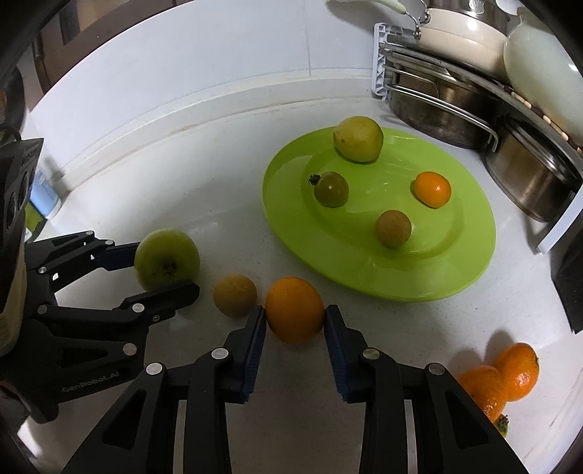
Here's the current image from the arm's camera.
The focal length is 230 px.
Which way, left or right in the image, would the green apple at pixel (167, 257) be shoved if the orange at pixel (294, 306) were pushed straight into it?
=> Left
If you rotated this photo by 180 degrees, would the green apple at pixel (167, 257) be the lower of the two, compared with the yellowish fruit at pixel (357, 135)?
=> No
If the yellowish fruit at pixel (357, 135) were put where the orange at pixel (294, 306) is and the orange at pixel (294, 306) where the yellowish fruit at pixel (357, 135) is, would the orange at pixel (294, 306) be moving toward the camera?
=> No
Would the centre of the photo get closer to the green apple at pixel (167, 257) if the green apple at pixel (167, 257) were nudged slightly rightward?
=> Yes
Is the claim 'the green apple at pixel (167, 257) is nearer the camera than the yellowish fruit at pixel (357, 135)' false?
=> No
